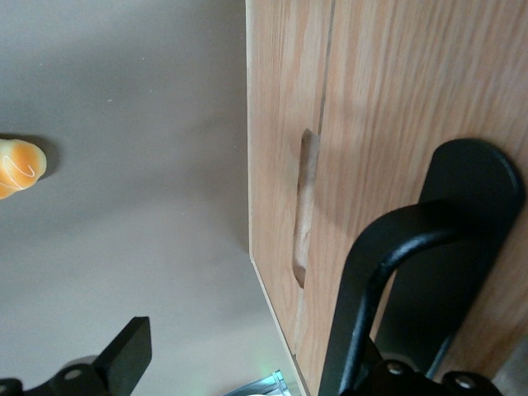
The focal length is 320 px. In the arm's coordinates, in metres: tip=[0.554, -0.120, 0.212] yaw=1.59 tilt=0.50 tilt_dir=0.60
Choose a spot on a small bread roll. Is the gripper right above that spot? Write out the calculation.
Small bread roll: at (22, 161)
Going straight down, the gripper lands at: (194, 148)
Error right in the picture ≈ -0.144 m
Error up in the picture ≈ 0.019 m (measured in the arm's xy plane; from this camera angle, the point appears below the landing spot)
Picture right, in the arm's axes = (cos(yaw), sin(yaw)) = (cos(1.59), sin(1.59)) = (-0.019, 1.000)
Picture up, in the arm's axes = (-sin(yaw), cos(yaw)) = (-1.000, -0.019)
Move = error right · picture right + error up · picture up = -0.144 · (-0.019, 1.000) + 0.019 · (-1.000, -0.019) = (-0.016, -0.144) m
New position = tip + move = (0.554, -0.120) + (-0.016, -0.144) = (0.538, -0.264) m
Distance to move = √((-0.016)² + (-0.144)²) = 0.145 m
Lined up (within 0.02 m)? 0.145 ≥ 0.02, so no
